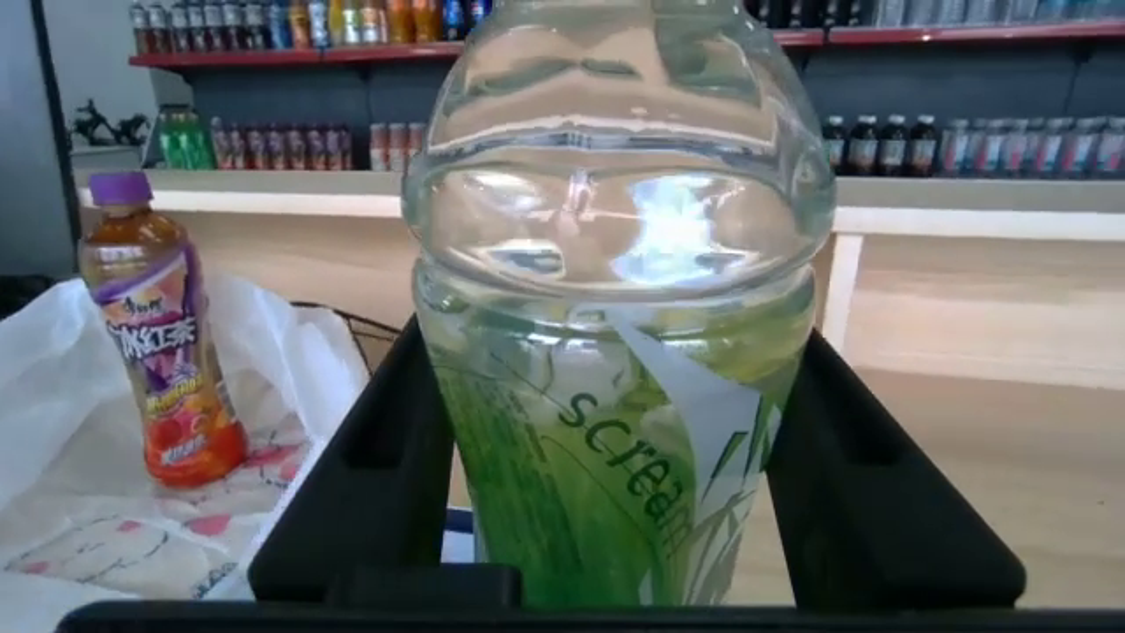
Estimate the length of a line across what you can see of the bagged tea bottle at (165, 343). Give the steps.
True size ≈ 21.8 cm
Edge pixels: (109, 174), (212, 483)
Size in pixels = sqrt((212 - 109)^2 + (483 - 174)^2) = 326 px
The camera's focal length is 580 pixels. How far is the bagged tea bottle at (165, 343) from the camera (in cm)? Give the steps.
Distance = focal length * true size / size in pixels = 580 * 21.8 / 326 = 38.8 cm
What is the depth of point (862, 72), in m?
1.705
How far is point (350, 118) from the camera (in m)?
2.048
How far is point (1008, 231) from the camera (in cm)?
37.9
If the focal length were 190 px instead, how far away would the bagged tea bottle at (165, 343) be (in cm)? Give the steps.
Distance = focal length * true size / size in pixels = 190 * 21.8 / 326 = 12.7 cm
